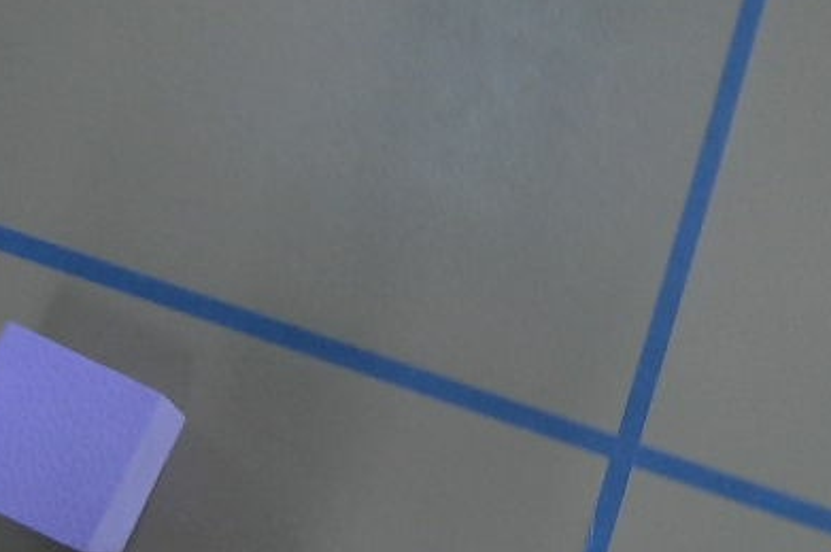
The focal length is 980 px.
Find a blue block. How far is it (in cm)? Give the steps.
Position in the image: (60, 442)
Endpoints: (21, 522), (97, 363)
Apparent size = √((97 − 21)² + (522 − 363)²) = 176 px
Physical size ≈ 5.9 cm
Depth = focal length × physical size ÷ apparent size = 980 × 5.9 ÷ 176 = 32.9 cm
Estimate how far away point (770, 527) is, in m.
0.41
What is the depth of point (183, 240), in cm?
40.4
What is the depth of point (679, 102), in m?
0.42
